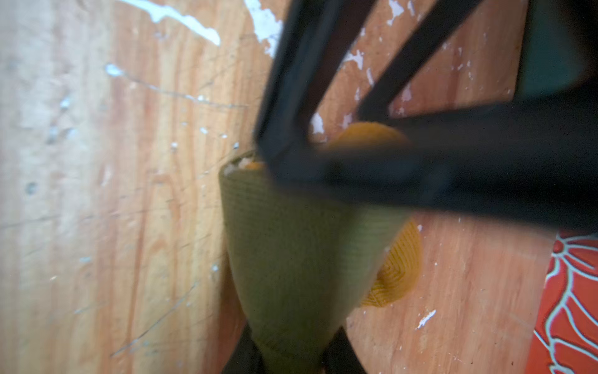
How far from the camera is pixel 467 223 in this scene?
0.210m

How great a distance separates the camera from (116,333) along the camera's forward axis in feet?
0.259

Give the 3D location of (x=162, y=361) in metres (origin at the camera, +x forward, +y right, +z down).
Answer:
(0.088, -0.054, 0.071)

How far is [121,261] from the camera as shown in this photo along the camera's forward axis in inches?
3.03

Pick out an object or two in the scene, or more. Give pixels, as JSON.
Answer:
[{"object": "olive sock", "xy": [291, 252]}]

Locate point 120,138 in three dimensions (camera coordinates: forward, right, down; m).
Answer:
(0.072, -0.059, -0.014)

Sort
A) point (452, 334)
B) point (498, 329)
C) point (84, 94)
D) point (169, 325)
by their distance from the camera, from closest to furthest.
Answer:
1. point (84, 94)
2. point (169, 325)
3. point (452, 334)
4. point (498, 329)

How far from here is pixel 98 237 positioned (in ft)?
0.240

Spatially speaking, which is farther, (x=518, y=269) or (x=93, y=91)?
(x=518, y=269)

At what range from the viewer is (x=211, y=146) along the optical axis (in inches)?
3.42

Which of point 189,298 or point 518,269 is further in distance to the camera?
point 518,269

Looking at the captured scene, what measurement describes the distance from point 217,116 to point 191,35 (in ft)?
0.093

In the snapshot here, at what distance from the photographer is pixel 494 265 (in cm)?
26.2

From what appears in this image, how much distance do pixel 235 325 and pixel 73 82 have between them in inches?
4.32

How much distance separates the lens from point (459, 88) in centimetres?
17.2

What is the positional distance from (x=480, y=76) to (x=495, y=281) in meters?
0.246

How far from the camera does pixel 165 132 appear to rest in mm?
79

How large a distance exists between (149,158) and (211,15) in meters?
0.056
